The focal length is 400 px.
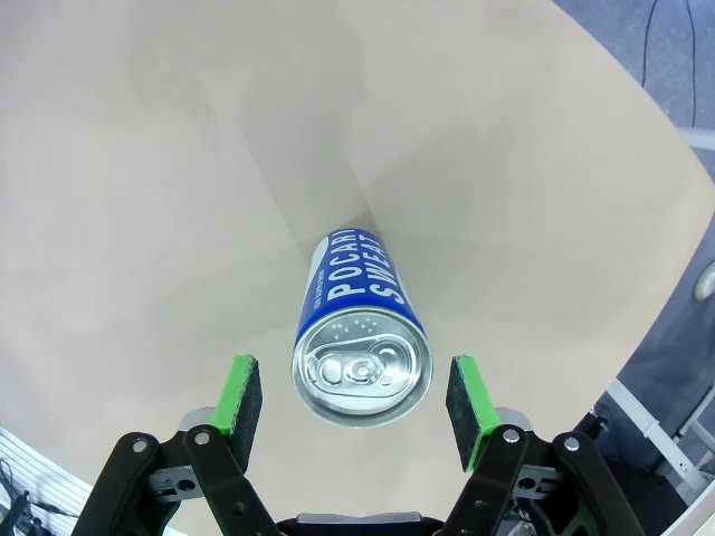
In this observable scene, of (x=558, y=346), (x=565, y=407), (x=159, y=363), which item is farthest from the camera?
(x=565, y=407)

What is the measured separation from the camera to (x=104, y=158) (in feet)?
0.763

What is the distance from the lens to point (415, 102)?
0.779 ft

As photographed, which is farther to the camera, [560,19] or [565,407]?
[565,407]

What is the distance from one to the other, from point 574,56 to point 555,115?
0.050 metres

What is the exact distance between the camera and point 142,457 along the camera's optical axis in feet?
0.269

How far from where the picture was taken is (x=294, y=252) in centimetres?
26.5

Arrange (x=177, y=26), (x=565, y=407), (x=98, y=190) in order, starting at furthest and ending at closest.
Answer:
1. (x=565, y=407)
2. (x=98, y=190)
3. (x=177, y=26)

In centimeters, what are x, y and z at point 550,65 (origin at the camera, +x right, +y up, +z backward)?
(13.3, 14.7, -23.2)

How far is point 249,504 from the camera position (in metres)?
0.072

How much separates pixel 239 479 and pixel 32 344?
0.332 meters

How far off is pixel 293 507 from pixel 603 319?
0.339 meters

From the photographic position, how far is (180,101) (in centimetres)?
22.6

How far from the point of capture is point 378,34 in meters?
0.221

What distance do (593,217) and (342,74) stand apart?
21.1 cm

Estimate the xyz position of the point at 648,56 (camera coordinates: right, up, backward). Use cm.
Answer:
(102.9, 78.1, -100.6)

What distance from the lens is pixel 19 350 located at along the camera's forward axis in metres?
0.275

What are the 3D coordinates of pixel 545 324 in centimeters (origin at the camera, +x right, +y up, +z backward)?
(15.0, -3.9, -29.8)

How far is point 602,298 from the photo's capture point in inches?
11.63

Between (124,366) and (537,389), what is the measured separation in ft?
1.151

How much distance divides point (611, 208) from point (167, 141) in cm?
32.8

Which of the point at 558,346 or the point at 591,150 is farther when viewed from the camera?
the point at 558,346
